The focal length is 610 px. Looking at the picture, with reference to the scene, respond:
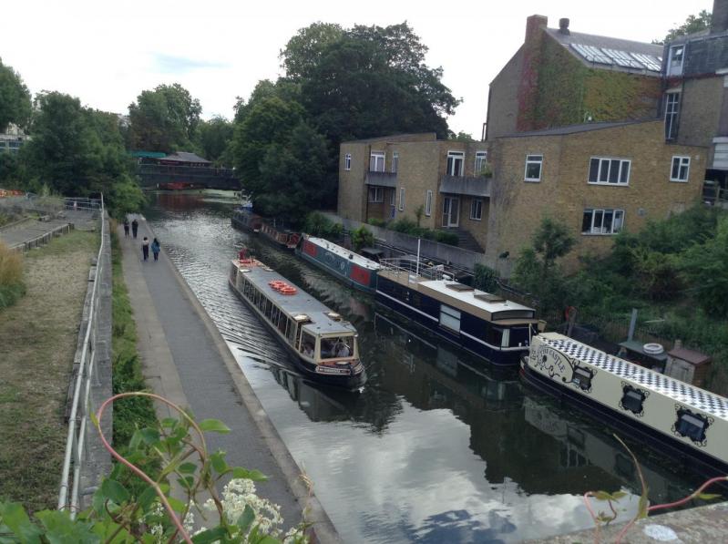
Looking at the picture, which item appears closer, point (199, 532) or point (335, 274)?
point (199, 532)

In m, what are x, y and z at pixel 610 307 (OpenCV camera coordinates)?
(9.43, 1.36, 23.31)

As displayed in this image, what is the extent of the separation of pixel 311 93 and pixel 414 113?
9382mm

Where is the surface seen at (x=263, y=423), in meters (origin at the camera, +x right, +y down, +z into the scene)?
(-2.33, 3.51, 14.17)

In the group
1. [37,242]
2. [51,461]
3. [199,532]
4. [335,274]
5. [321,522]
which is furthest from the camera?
[335,274]

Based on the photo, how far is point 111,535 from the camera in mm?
2316

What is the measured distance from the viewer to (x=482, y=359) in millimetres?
22828

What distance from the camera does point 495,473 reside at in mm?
15000

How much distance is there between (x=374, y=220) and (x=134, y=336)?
87.0ft

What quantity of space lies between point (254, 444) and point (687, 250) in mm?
16544

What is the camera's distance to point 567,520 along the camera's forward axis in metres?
13.0

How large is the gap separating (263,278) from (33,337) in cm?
1398

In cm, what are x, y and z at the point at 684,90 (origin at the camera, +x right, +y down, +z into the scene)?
(1798, -1016, 3422)

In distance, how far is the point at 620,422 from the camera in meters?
17.1

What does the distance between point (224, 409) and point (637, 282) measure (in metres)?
17.9

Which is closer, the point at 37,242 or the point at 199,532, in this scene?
the point at 199,532

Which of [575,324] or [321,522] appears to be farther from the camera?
[575,324]

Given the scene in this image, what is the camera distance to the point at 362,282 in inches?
1273

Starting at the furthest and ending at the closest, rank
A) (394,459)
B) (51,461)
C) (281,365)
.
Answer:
(281,365) > (394,459) > (51,461)

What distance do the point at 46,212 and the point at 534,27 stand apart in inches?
1247

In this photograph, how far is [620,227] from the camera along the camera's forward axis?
1135 inches

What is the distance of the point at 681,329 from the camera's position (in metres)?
19.8

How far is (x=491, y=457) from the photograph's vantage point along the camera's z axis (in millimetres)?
15828
